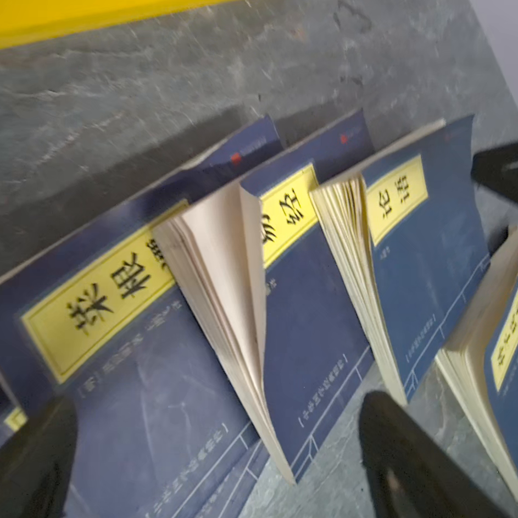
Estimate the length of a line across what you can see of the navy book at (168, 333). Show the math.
Real size: about 13.0 cm
Edge pixels: (98, 218), (243, 454)
Apparent size = sqrt((243 - 98)^2 + (454 - 218)^2) = 277 px
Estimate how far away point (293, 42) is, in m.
0.298
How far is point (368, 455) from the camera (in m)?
0.091
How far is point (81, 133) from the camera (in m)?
0.207
